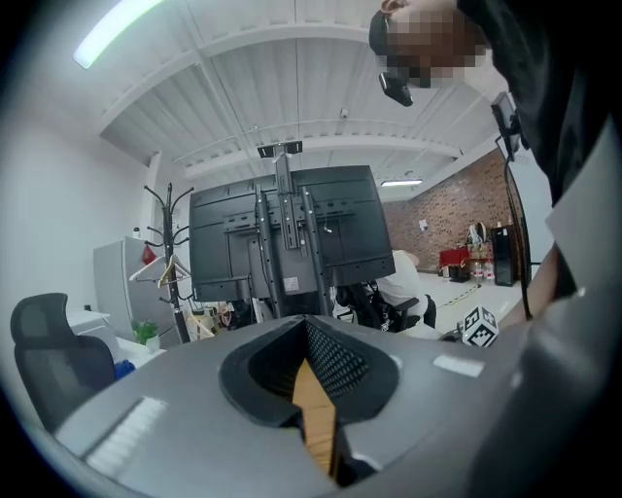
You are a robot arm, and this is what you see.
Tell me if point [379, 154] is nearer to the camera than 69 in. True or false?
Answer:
false
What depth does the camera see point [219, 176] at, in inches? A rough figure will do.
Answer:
Point [219, 176] sits about 84 in away.
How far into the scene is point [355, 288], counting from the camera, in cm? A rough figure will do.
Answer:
Roughly 109 cm from the viewpoint.
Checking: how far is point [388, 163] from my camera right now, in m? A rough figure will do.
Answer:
Approximately 2.55 m.
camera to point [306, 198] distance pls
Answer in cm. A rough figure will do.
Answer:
Close to 62 cm.
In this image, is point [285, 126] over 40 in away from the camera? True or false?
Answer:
true
